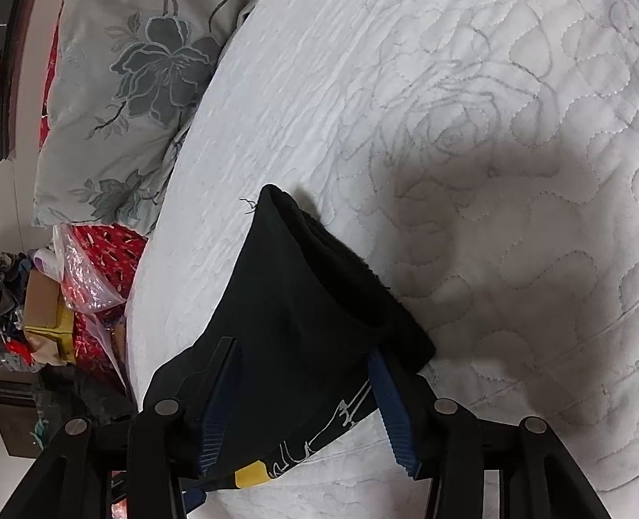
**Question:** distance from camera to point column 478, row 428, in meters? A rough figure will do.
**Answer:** 0.07

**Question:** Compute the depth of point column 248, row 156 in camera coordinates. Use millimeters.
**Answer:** 235

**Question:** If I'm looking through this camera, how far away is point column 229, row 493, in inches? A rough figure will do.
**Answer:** 9

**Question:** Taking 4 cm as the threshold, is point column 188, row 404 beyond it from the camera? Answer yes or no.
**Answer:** yes

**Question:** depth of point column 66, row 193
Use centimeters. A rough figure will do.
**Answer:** 41

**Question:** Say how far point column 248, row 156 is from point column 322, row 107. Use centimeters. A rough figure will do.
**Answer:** 9

